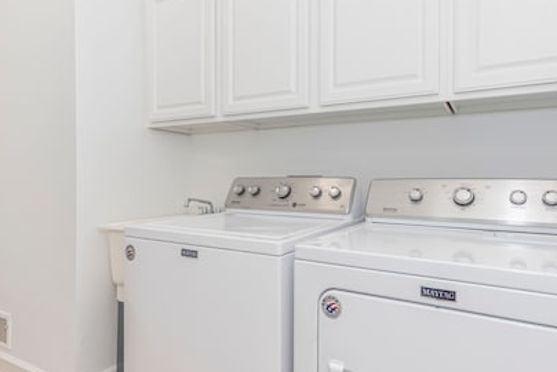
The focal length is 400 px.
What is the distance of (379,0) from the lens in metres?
1.52

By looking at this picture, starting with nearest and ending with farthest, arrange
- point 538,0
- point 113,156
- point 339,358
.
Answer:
point 339,358 < point 538,0 < point 113,156

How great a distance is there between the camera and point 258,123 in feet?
6.91

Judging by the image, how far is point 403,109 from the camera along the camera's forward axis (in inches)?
63.6

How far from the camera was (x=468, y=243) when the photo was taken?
1.16 metres

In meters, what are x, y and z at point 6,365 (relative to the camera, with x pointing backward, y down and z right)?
(-2.19, 0.97, -1.46)

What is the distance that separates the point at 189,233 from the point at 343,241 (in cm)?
50

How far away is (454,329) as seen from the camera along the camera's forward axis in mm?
875

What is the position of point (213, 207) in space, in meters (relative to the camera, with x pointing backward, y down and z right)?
(-2.38, 0.13, -0.38)

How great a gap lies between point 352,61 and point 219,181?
1.12m

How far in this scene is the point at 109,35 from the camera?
2.10 meters

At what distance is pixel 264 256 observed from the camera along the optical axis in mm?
1139

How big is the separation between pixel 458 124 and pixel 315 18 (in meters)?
0.74

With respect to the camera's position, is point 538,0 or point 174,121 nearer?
point 538,0

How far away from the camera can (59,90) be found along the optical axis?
6.52ft

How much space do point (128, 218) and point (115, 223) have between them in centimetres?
11

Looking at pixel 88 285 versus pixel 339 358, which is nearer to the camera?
pixel 339 358

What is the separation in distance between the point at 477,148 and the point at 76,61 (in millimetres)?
1820

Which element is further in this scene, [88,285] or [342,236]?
[88,285]

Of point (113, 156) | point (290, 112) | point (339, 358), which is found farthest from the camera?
point (113, 156)

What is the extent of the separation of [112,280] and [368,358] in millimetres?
1495

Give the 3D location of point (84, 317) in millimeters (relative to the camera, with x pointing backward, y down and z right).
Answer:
(-1925, 628, -915)

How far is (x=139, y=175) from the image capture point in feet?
7.29
